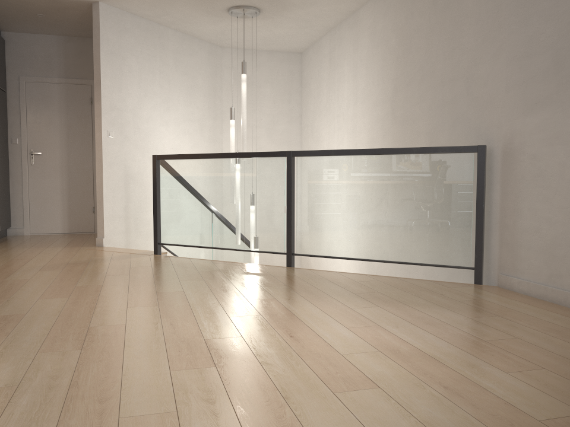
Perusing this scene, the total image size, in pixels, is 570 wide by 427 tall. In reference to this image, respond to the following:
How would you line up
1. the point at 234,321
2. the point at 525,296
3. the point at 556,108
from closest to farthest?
the point at 234,321 < the point at 556,108 < the point at 525,296

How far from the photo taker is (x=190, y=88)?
7146 millimetres

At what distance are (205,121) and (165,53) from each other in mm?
1127

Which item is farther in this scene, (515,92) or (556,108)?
(515,92)

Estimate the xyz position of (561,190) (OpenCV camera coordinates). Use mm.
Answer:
(1667, -141, 3160)

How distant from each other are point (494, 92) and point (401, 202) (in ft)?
3.38

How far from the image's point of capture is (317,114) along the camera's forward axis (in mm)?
7388

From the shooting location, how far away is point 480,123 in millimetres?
3909

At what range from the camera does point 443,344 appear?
7.86 ft

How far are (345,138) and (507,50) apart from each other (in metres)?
2.94

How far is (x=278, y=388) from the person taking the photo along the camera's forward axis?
1.89 meters

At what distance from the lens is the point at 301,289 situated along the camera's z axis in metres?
3.61

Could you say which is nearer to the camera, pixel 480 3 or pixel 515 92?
pixel 515 92

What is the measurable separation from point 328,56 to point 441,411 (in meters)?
5.93

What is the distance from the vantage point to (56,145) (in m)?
7.21

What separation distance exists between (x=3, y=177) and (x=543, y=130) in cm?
628

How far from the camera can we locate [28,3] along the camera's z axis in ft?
19.2

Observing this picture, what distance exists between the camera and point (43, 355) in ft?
7.38

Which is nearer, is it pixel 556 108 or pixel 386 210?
pixel 556 108

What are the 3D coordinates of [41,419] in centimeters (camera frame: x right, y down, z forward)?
(-76, 64, 165)

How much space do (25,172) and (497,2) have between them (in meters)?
6.12

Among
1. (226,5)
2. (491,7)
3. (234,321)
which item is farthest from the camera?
(226,5)

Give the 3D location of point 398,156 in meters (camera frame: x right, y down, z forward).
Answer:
(0.88, -0.44, 4.06)
